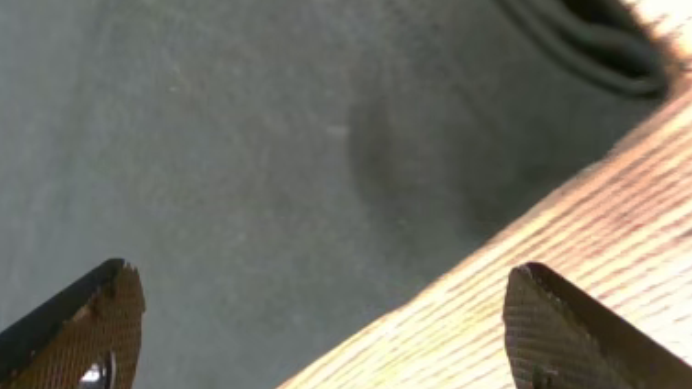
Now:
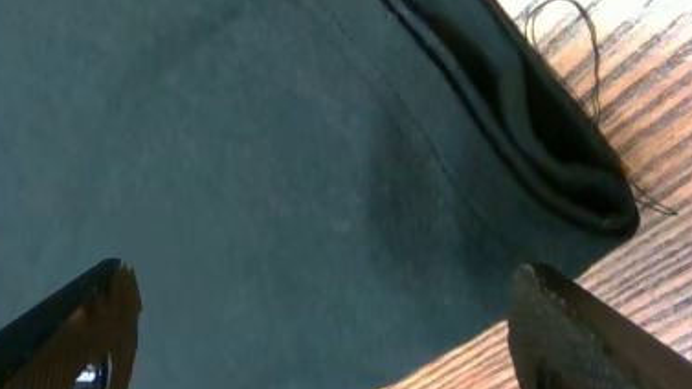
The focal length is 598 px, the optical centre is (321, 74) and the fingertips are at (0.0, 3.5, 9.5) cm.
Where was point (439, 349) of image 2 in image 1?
[454, 256]
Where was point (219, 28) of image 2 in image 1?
out of view
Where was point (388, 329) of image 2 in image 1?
[396, 241]
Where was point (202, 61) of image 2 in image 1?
out of view
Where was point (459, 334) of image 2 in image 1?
[471, 239]
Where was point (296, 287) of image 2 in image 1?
[295, 207]
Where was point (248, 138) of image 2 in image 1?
[237, 50]
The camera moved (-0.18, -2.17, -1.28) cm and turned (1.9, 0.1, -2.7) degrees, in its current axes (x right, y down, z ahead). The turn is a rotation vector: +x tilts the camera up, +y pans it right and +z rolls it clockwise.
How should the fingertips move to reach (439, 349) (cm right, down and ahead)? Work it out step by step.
Same point in image 1: (454, 256)
Lens distortion: small
Without the rotation = (454, 256) rotated by (-1.9, -0.1, 2.7) degrees = (445, 284)
Parallax in y = 284 - 349 = -65 px
Pixels from centre = 284 - 74 = 210 px
Depth = (focal length * move down - pixels from centre * move ahead) / parallax = (598 * (-2.17) - 210 * (-1.28)) / (-65) = (-1297.66 - (-268.8)) / (-65) = -1028.86 / (-65) = 15.8 cm
Right of the camera = (x - centre x) * depth / focal length = (439 - 321) * 15.8 / 598 = 3.1 cm
Down from the camera = (y - centre y) * depth / focal length = (349 - 74) * 15.8 / 598 = 7.3 cm
Offset = (right, down, depth) - fingertips = (3.1, 7.3, 15.8) - (0.0, 3.5, 9.5) = (3.1, 3.8, 6.3) cm
Between the fingers? no
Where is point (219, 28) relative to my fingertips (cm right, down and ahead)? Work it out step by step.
Same point in image 1: out of view, so can't triangulate
Depth ≈ 17.6 cm
Right of the camera = (x - centre x) * depth / focal length = (219 - 321) * 17.6 / 598 = -3.0 cm
Down from the camera = (y - centre y) * depth / focal length = (28 - 74) * 17.6 / 598 = -1.4 cm
Offset = (right, down, depth) - fingertips = (-3.0, -1.4, 17.6) - (0.0, 3.5, 9.5) = (-3.0, -4.9, 8.1) cm
Between the fingers? no
